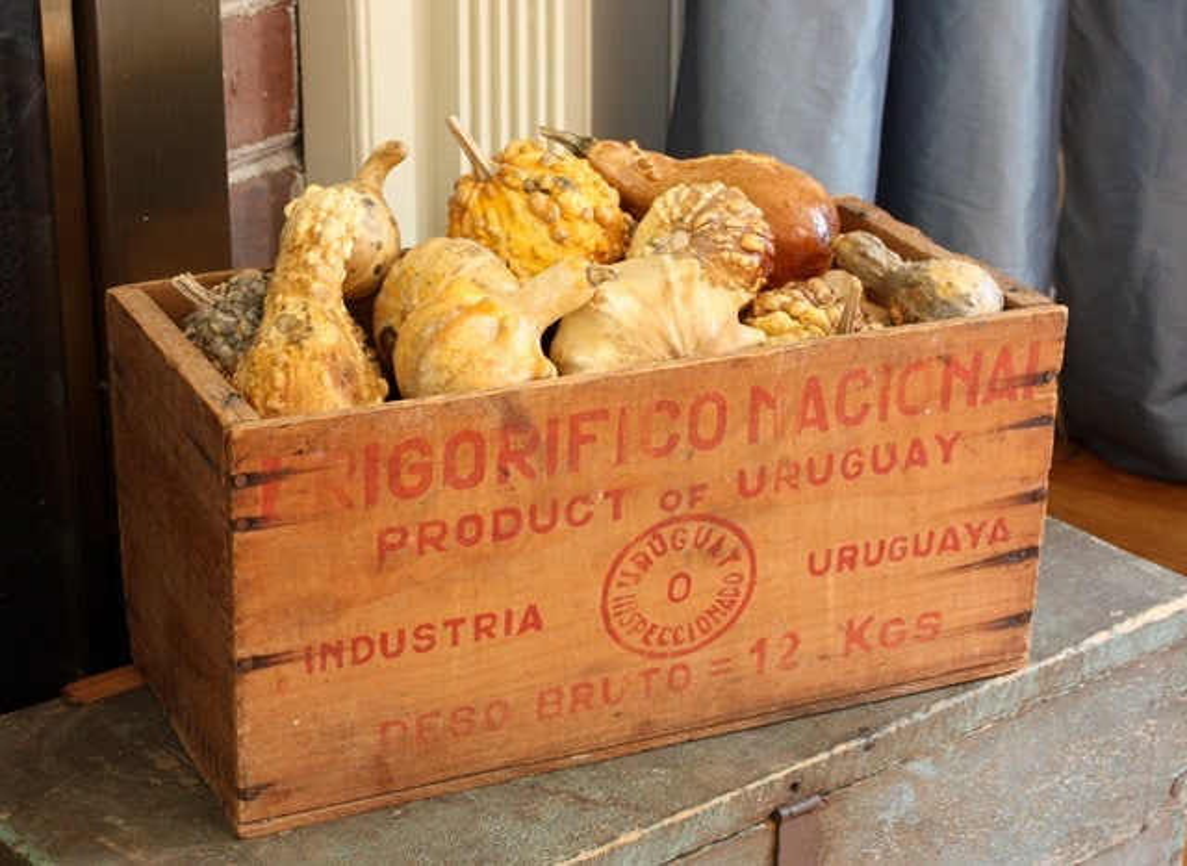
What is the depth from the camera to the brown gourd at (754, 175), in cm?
150.0
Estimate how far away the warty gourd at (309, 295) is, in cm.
136.5
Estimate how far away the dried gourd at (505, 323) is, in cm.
135.6
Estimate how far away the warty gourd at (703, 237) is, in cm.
145.5
